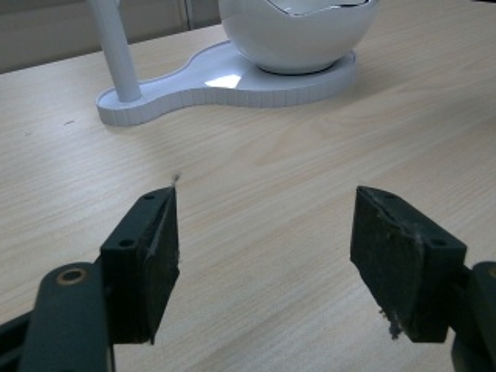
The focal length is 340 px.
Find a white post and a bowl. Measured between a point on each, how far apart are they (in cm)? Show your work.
White post: pixel (127, 81), depth ≈ 27.3 cm
Bowl: pixel (292, 34), depth ≈ 25.3 cm
Offset in the image plane ≈ 13.4 cm
Depth offset = 27.3 - 25.3 = 2.0 cm
Total distance = √(offset in the image plane² + depth offset²) = √(13.4² + 2.0²) = 13.5 cm
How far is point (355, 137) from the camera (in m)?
0.235
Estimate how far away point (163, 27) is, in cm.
162.3
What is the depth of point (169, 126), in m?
0.266
